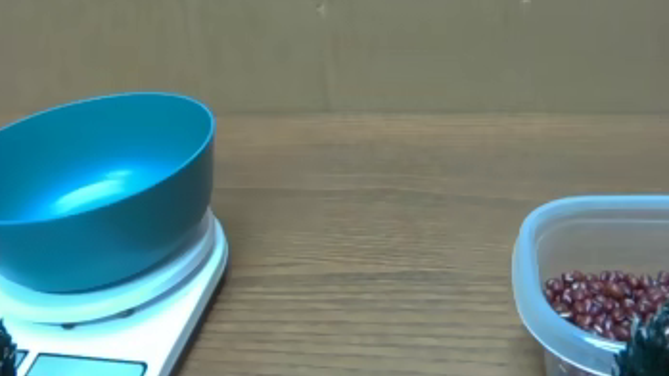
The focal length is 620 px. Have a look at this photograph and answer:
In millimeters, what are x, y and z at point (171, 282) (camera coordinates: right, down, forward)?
(-95, 55, 368)

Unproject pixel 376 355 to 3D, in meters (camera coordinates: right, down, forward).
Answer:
(0.023, 0.091, 0.352)

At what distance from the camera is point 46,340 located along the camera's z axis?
35.1 centimetres

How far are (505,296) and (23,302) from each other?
28.1 cm

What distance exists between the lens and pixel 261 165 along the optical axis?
1.837 feet

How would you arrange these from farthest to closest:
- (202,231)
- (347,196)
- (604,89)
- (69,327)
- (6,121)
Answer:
(6,121)
(604,89)
(347,196)
(202,231)
(69,327)

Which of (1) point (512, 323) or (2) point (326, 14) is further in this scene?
(2) point (326, 14)

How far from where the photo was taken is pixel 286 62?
25.04 inches

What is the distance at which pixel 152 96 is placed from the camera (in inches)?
17.39

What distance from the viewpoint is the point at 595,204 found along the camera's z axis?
0.327 m

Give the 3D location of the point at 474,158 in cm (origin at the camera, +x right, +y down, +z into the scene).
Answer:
(11.9, -2.6, 53.3)

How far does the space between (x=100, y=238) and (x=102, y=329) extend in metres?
0.060

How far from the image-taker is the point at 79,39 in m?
0.677

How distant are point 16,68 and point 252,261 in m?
0.467

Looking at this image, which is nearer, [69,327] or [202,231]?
[69,327]

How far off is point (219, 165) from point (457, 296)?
0.884 ft

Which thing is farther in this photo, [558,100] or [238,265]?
[558,100]

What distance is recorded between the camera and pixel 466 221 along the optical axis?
17.88 inches

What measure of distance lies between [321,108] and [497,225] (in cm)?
26.6

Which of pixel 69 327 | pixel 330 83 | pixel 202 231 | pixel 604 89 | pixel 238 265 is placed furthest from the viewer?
pixel 330 83

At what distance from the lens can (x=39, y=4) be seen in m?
0.666

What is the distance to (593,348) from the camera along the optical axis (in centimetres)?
24.6

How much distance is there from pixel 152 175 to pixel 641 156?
38.7 cm
